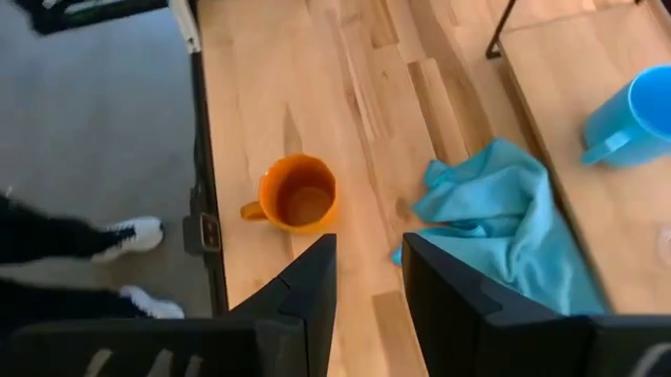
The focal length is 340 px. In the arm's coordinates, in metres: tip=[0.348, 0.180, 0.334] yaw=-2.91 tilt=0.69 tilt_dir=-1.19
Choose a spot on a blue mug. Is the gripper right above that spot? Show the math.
Blue mug: pixel (627, 127)
Going straight down, the gripper lands at: (382, 286)
Error right in the image ≈ 0.262 m
Error up in the image ≈ 0.157 m
Image right, in the arm's axes = (cos(yaw), sin(yaw)) = (cos(-2.91), sin(-2.91)) = (-0.973, -0.230)
Image up, in the arm's axes = (-sin(yaw), cos(yaw)) = (0.230, -0.973)
Move = error right · image right + error up · image up = 0.262 · (-0.973, -0.230) + 0.157 · (0.230, -0.973) = (-0.219, -0.213) m
Goal = tip + move = (0.348, 0.180) + (-0.219, -0.213) = (0.129, -0.033) m
Length of the move = √((-0.219)² + (-0.213)²) = 0.305 m
Lined up (within 0.02 m)? 0.305 ≥ 0.02, so no
